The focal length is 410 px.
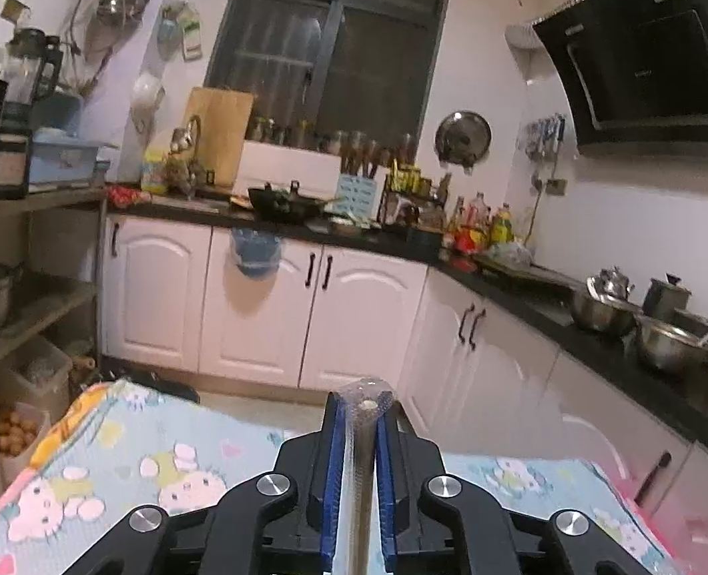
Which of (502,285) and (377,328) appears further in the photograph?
(377,328)

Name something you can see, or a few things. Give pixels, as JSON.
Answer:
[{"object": "plastic-wrapped chopstick", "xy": [352, 551]}]

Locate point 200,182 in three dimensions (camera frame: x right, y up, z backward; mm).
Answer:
(-711, 493, -1780)

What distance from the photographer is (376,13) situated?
190.2 centimetres

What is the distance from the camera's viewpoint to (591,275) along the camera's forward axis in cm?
137.7

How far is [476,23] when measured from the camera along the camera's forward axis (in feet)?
6.190

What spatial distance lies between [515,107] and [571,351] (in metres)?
1.748

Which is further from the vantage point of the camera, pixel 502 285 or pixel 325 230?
pixel 325 230

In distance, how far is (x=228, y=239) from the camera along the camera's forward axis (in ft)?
4.669

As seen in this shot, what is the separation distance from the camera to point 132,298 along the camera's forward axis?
1413 millimetres

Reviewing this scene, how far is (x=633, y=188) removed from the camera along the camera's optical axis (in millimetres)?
1206

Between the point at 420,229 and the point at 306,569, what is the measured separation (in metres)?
1.839

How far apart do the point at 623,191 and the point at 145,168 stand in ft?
6.744

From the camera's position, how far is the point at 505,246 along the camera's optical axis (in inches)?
67.90

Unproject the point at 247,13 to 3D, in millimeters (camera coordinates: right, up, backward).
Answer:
(-581, 1510, -1837)

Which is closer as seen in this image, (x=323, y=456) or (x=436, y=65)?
(x=323, y=456)

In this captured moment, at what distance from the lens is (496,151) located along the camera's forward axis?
202.7 centimetres

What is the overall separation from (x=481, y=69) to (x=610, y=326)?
1.766 meters
